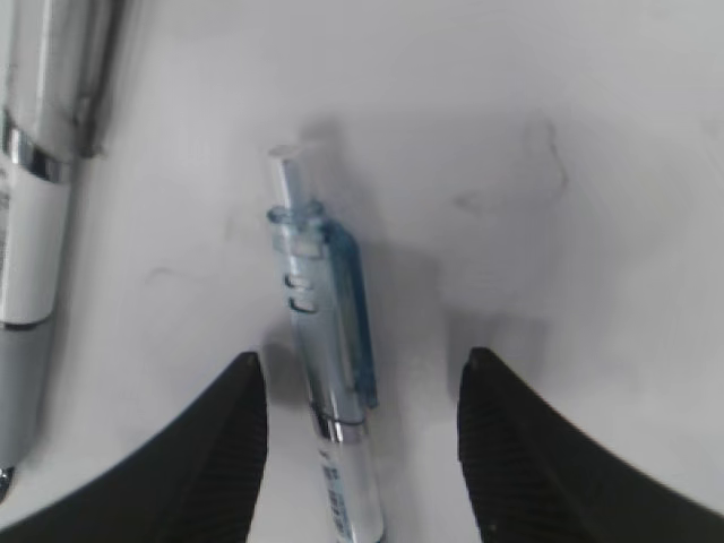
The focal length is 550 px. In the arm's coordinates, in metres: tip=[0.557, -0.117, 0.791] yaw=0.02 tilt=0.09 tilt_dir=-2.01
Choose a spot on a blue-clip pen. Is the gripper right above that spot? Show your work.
Blue-clip pen: at (329, 375)
Spot straight below the gripper: (359, 366)
Offset right in the picture ≈ -0.006 m
Offset up in the picture ≈ 0.004 m
Picture right, in the arm's axes = (cos(yaw), sin(yaw)) = (cos(0.02), sin(0.02)) = (1.000, 0.020)
Picture up, in the arm's axes = (-sin(yaw), cos(yaw)) = (-0.020, 1.000)
Move = offset right × picture right + offset up × picture up = -0.006 × (1.000, 0.020) + 0.004 × (-0.020, 1.000) = (-0.006, 0.004) m
Target = tip + move = (0.557, -0.117) + (-0.006, 0.004) = (0.551, -0.113) m
Length of the move = √((-0.006)² + 0.004²) = 0.007 m
Lined up (within 0.02 m)? 0.007 < 0.02, so yes
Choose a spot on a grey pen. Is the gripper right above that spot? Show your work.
Grey pen: at (34, 226)
Spot straight below the gripper: (359, 366)
Offset right in the picture ≈ -0.057 m
Offset up in the picture ≈ 0.036 m
Picture right, in the arm's axes = (cos(yaw), sin(yaw)) = (cos(0.02), sin(0.02)) = (1.000, 0.020)
Picture up, in the arm's axes = (-sin(yaw), cos(yaw)) = (-0.020, 1.000)
Move = offset right × picture right + offset up × picture up = -0.057 × (1.000, 0.020) + 0.036 × (-0.020, 1.000) = (-0.058, 0.035) m
Target = tip + move = (0.557, -0.117) + (-0.058, 0.035) = (0.499, -0.082) m
Length of the move = √((-0.058)² + 0.035²) = 0.068 m
Lined up (within 0.02 m)? 0.068 ≥ 0.02, so no
